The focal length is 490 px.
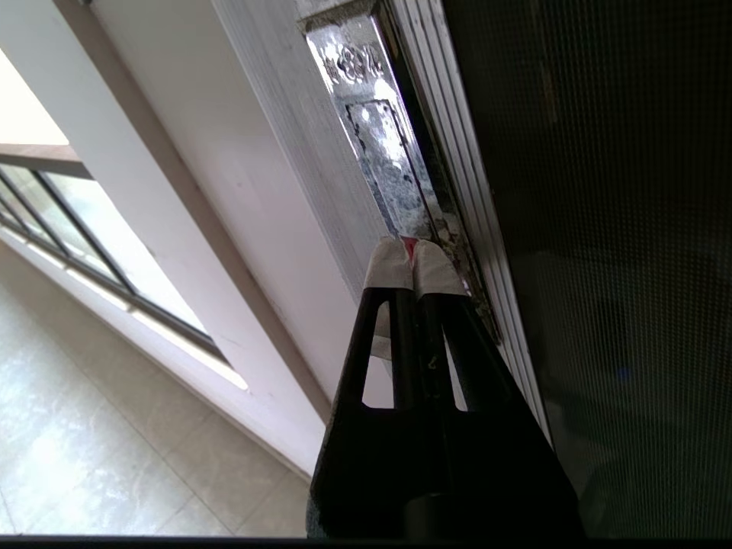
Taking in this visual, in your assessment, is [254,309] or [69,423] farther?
[69,423]

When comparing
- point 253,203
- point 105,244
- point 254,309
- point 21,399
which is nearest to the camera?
point 253,203

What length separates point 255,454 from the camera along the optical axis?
6.341 ft

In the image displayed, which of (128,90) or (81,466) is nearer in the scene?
(128,90)

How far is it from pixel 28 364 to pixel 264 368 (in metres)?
2.688

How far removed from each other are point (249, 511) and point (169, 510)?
353 mm

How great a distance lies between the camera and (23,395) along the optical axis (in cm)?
278.0

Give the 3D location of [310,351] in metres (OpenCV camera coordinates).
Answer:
(-0.104, 0.144, 0.921)

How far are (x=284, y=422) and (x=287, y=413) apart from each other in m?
0.121

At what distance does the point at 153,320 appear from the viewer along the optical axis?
1913 mm

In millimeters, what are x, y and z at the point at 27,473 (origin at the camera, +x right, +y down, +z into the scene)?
(-1582, 928, 2285)

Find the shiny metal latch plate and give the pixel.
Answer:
(382, 145)

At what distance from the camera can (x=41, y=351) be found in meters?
3.071

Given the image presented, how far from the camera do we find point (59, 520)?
200.0 cm

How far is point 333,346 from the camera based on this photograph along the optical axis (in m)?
0.832

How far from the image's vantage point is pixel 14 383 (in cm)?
289.5

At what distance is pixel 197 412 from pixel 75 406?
81.5 cm

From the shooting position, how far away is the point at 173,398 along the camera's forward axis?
2.339 metres
